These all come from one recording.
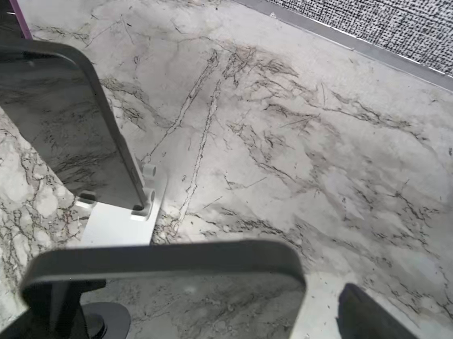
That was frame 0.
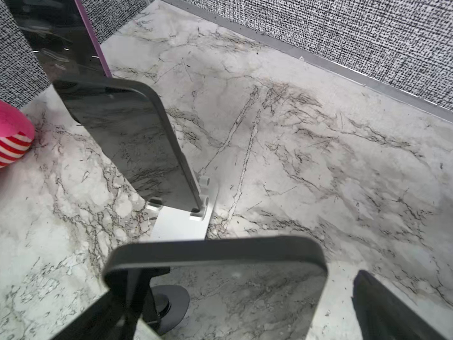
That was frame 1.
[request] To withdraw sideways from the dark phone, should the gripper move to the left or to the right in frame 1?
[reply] right
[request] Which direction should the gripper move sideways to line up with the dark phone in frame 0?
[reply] left
